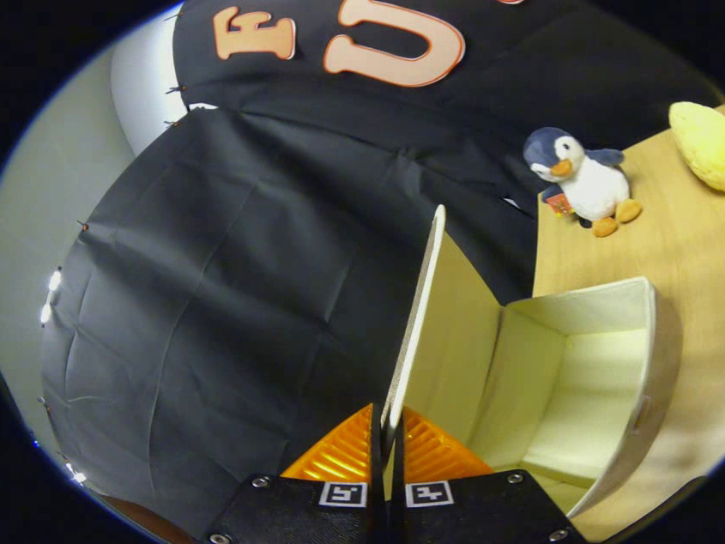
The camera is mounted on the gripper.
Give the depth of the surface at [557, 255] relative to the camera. I'd estimate 48.0cm.
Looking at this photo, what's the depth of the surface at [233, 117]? Approximately 88.8cm.
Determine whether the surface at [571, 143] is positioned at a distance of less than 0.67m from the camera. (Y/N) Y
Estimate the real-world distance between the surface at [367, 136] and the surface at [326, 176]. About 21.7cm apart.
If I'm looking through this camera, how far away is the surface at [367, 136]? Maybe 86.7cm.
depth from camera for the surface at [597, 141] Around 44.5cm.
